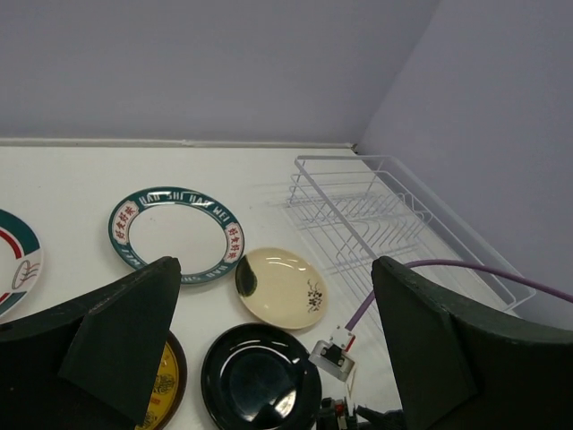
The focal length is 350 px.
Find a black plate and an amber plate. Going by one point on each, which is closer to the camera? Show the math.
Black plate: at (260, 378), depth ~ 42.7 cm
Amber plate: at (170, 384), depth ~ 38.0 cm
Comparison: 38.0 < 42.7
Closer to the camera: amber plate
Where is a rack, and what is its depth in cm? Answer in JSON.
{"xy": [364, 210], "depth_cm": 81.6}
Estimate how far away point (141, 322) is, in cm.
11.0
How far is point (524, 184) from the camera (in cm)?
75.0
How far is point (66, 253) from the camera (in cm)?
45.0
